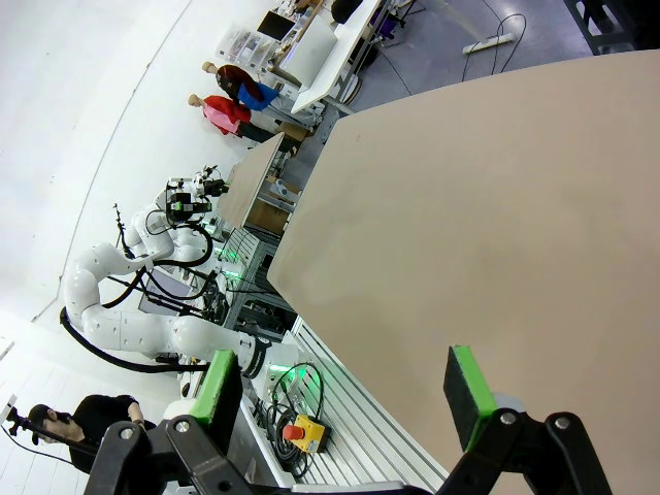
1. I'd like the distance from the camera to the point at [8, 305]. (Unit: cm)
~343.5 cm.
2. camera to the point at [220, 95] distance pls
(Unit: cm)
~476.4 cm.
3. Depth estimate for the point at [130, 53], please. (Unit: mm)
~4053 mm.
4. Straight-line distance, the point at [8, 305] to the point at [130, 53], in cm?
~369.0 cm.
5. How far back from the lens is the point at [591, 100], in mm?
~388 mm.
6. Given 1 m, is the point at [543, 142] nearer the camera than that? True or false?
True.
